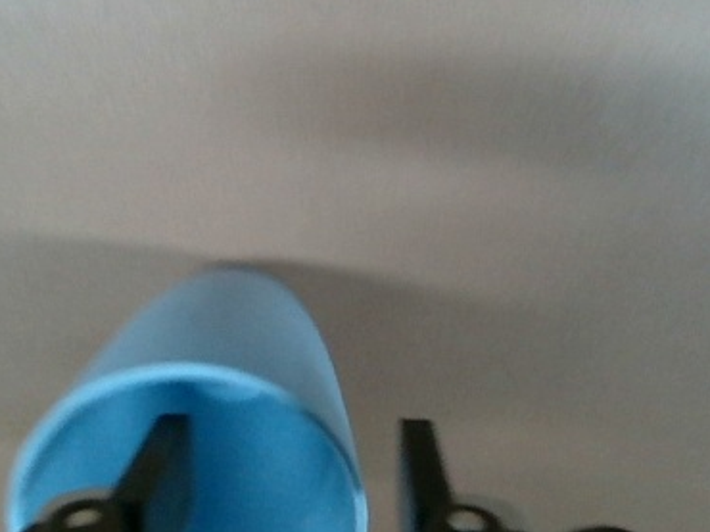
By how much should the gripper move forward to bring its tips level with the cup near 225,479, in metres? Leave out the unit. 0.061
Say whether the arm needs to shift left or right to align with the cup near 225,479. left
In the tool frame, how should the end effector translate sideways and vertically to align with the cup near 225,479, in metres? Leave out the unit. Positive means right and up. -0.025, -0.027
